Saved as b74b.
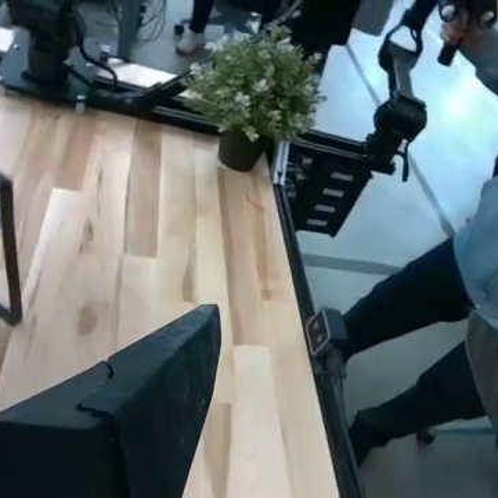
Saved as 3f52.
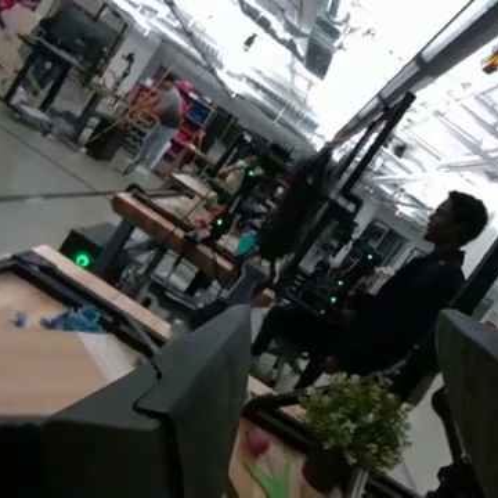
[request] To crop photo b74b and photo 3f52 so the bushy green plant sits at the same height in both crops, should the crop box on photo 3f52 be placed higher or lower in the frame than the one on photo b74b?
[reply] lower
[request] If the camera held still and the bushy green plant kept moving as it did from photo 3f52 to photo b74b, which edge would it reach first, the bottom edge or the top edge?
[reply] the top edge
